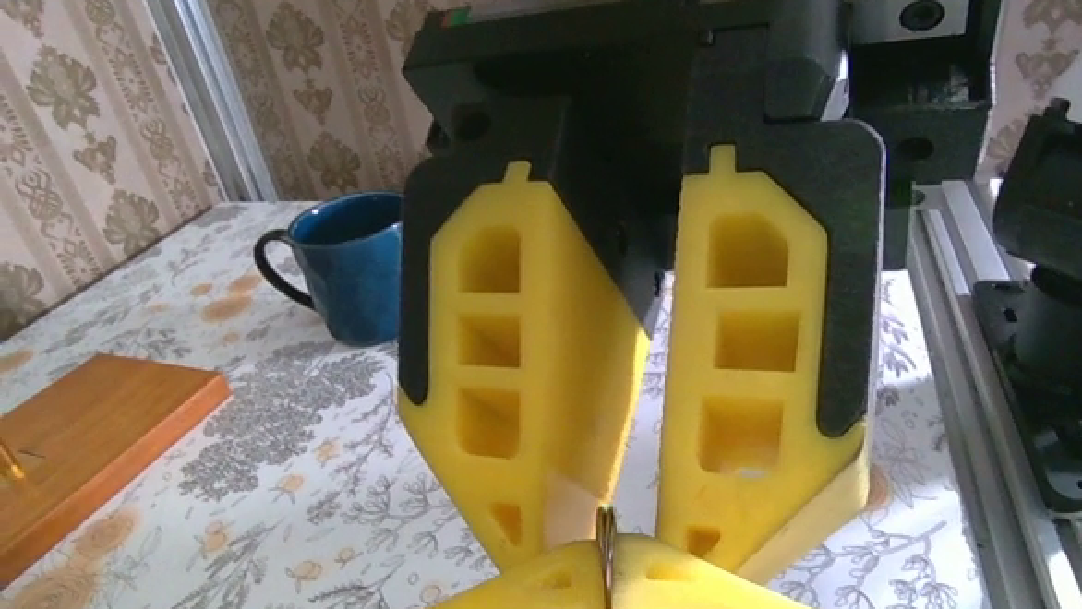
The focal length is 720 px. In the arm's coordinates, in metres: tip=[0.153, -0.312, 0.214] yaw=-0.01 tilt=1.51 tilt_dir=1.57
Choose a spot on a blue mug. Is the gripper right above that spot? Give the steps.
Blue mug: pixel (366, 270)
Going straight down, the gripper lands: below the picture
Gap right in the picture ~ -0.176 m
Gap up in the picture ~ 0.365 m
Picture right, in the arm's axes = (cos(yaw), sin(yaw)) = (cos(-0.01), sin(-0.01)) = (1.000, -0.010)
Picture up, in the arm's axes = (-sin(yaw), cos(yaw)) = (0.010, 1.000)
Move = gap right * picture right + gap up * picture up = -0.176 * (1.000, -0.010) + 0.365 * (0.010, 1.000) = (-0.172, 0.367) m
Goal = tip + move = (0.153, -0.312) + (-0.172, 0.367) = (-0.019, 0.055) m
Length of the move = sqrt((-0.172)**2 + 0.367**2) = 0.405 m
Lined up (within 0.02 m)? 0.405 >= 0.02, so no
